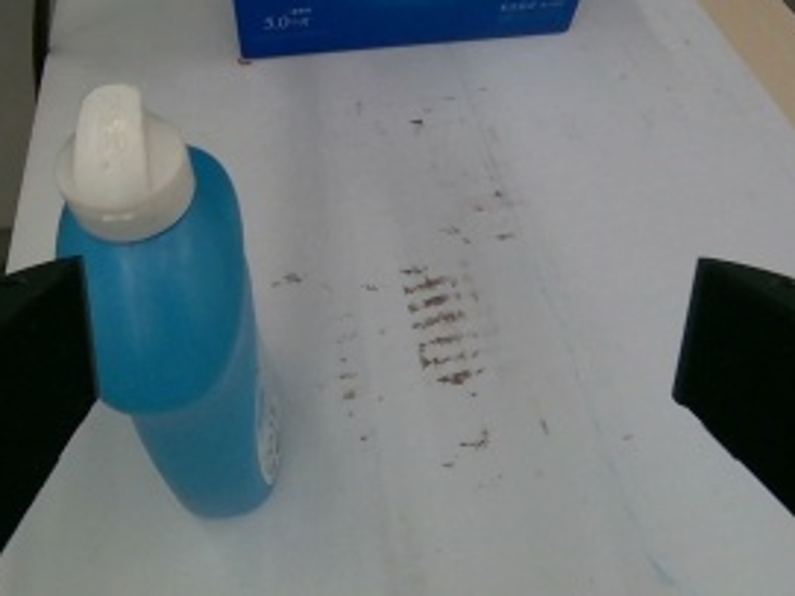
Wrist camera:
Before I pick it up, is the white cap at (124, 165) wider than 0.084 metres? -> No
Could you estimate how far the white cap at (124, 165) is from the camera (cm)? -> 15.6
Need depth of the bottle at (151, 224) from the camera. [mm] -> 162
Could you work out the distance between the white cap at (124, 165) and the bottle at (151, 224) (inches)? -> 0.6
